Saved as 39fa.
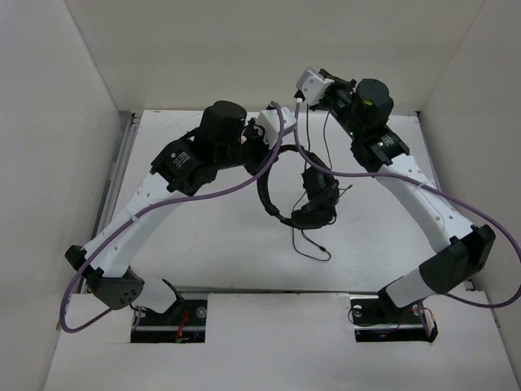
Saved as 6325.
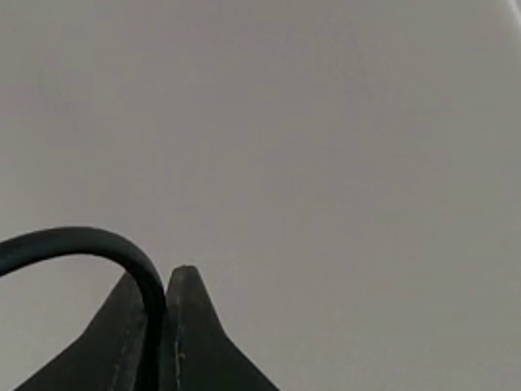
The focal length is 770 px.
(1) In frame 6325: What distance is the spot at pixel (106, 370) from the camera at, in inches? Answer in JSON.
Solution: {"result_in": 3.6}
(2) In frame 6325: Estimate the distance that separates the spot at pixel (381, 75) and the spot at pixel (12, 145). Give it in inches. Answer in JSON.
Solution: {"result_in": 9.5}
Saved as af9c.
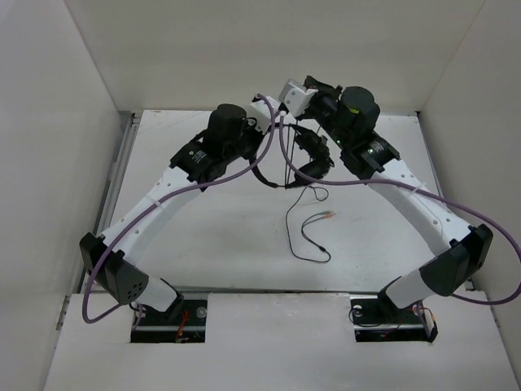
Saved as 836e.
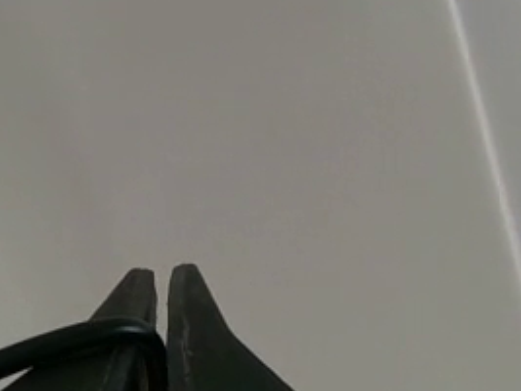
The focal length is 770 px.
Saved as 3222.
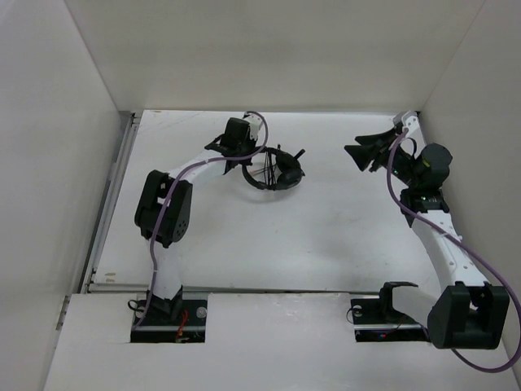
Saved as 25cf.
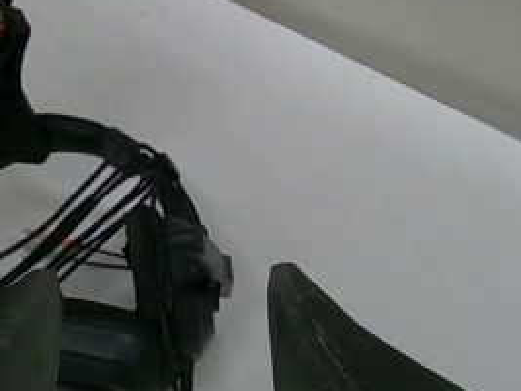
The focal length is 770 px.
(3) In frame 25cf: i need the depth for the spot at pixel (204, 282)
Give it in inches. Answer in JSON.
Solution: {"result_in": 16.7}
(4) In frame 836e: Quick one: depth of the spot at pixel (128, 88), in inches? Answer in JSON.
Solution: {"result_in": 19.2}
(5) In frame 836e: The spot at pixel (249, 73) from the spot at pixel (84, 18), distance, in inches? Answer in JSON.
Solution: {"result_in": 4.2}
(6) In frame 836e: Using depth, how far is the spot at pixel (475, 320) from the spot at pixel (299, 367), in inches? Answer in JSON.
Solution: {"result_in": 5.0}
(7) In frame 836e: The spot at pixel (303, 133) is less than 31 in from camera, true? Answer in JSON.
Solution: {"result": true}
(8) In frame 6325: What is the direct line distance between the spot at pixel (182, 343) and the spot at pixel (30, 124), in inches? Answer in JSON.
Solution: {"result_in": 16.6}
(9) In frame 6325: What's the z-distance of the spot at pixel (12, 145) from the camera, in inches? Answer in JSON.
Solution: {"result_in": 19.8}
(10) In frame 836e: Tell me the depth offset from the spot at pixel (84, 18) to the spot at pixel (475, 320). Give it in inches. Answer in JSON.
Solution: {"result_in": 2.9}
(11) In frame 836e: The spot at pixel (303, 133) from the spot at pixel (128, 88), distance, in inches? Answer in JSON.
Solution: {"result_in": 4.6}
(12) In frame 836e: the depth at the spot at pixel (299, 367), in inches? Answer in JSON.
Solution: {"result_in": 22.2}
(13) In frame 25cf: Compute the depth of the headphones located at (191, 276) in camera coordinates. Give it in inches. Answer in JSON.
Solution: {"result_in": 16.6}
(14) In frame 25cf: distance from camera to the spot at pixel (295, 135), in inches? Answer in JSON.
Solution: {"result_in": 24.0}
